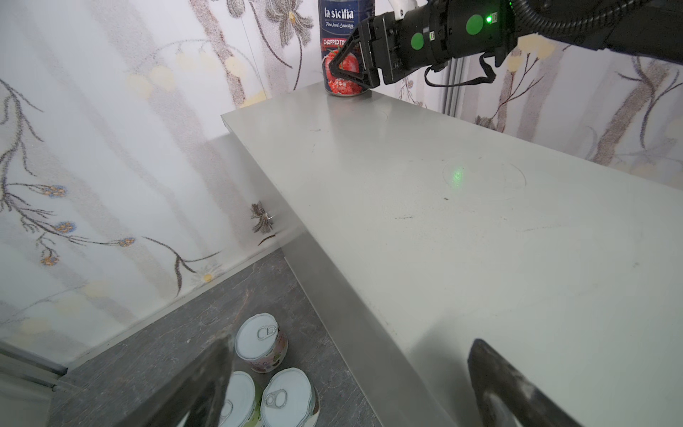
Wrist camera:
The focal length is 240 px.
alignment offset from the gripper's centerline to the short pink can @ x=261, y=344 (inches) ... 5.7 left, 11.1 down
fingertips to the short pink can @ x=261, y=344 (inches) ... 14.9
